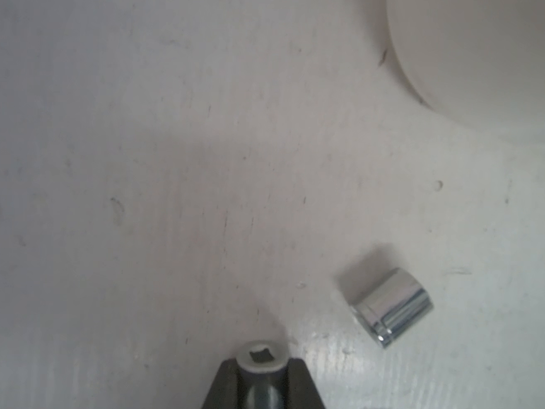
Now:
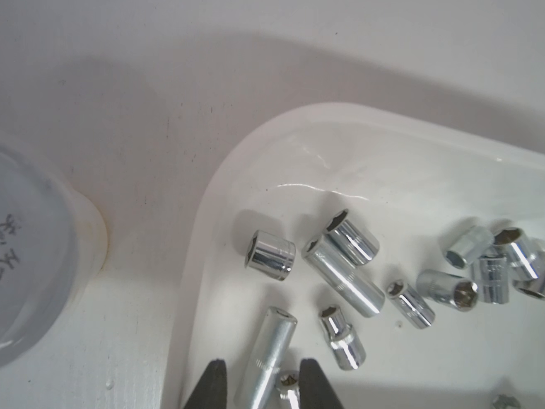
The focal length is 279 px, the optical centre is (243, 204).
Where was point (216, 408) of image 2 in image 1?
on the gripper
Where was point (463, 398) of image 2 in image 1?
out of view
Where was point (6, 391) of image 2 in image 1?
out of view
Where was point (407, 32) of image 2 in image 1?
out of view
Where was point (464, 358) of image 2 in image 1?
out of view
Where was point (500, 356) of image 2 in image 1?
out of view
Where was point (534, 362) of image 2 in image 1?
out of view
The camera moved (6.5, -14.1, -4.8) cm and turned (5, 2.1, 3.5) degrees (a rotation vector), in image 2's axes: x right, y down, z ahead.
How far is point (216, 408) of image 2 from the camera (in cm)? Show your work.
Same point in image 1: it moves with the camera, so can't triangulate
Depth ≈ 7.1 cm
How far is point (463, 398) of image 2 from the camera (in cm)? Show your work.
Same point in image 1: out of view, so can't triangulate
Depth ≈ 17.4 cm
